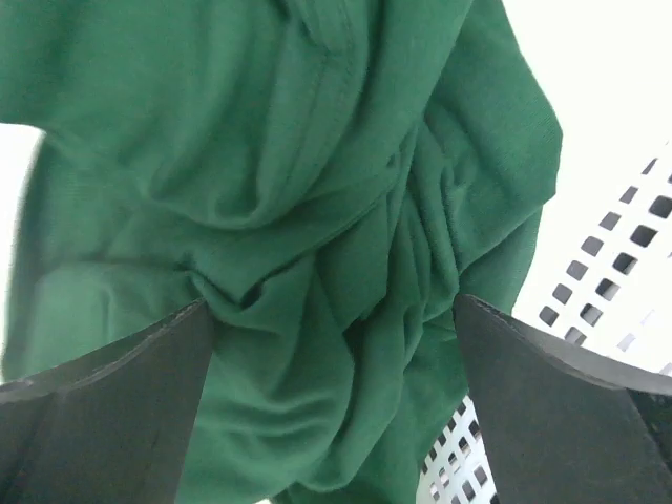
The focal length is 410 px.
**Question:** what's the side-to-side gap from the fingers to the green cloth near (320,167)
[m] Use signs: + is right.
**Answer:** -0.004

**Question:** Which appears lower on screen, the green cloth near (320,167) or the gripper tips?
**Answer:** the gripper tips

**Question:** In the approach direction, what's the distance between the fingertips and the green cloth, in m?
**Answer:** 0.023

